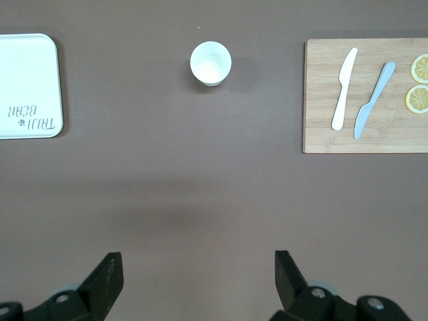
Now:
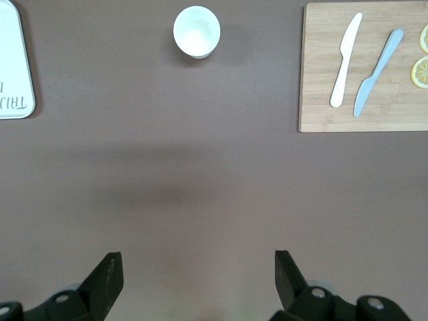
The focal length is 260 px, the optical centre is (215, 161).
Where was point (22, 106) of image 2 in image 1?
[51, 127]
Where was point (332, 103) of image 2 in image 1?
[333, 127]
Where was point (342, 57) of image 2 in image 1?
[341, 86]
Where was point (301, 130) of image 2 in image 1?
[306, 151]
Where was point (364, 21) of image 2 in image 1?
[359, 55]
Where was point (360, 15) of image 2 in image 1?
[355, 49]
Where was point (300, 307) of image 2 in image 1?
on the gripper
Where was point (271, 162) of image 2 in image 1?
[278, 181]
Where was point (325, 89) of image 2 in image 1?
[326, 114]
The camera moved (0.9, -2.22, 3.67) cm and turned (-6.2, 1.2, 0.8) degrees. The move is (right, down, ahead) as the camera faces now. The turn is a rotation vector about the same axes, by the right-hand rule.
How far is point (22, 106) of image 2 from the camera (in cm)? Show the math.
In image 1: (51, 127)
Lens distortion: small
Without the rotation = (51, 127) rotated by (6.2, -1.2, -0.8) degrees = (39, 100)
Parallax in x = 39 - 22 = 17 px
Pixels from centre = 39 - 215 = -176 px
Depth = (focal length * move right - pixels from centre * move ahead) / parallax = (260 * 0.9 - (-176) * 3.67) / 17 = (234 - (-645.92)) / 17 = 879.92 / 17 = 51.8 cm
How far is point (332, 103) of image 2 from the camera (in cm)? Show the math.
In image 1: (333, 127)
Lens distortion: small
Without the rotation = (333, 127) rotated by (6.2, -1.2, -0.8) degrees = (328, 97)
Parallax in y = 97 - 103 = -6 px, too small to triangulate
Depth by eye ~ 50.3 cm
